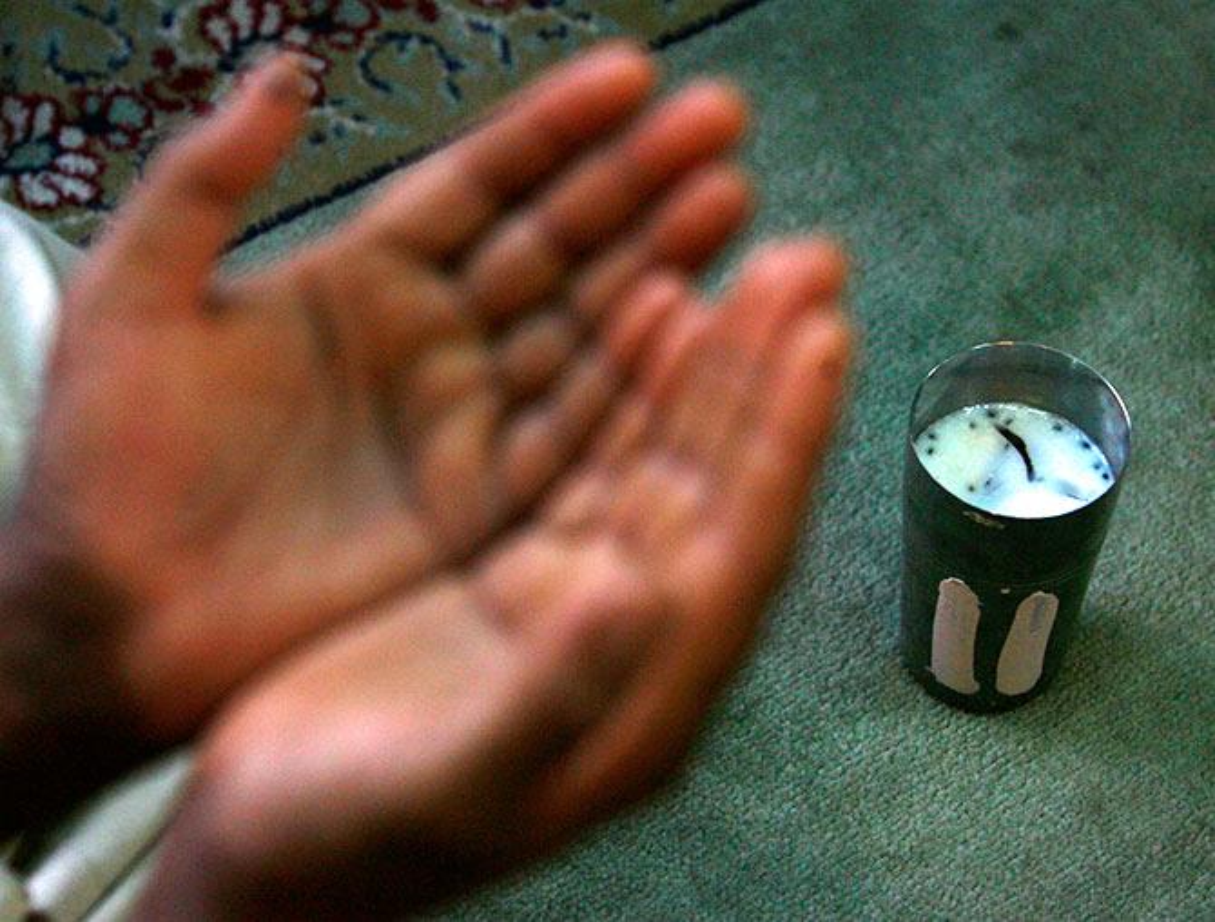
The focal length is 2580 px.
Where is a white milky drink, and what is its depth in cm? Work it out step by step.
Position in the image: (1014, 460)
Edge pixels: (914, 441), (1112, 478)
Span in the image = sqrt((1112 - 914)**2 + (478 - 441)**2) = 201 px
Physical span ~ 6.6 cm
Distance from the camera = focal length * physical span / span in the image = 2580 * 6.6 / 201 = 84.7 cm
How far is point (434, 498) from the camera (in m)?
0.64
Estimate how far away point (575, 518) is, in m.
0.62
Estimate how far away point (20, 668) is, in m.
0.64
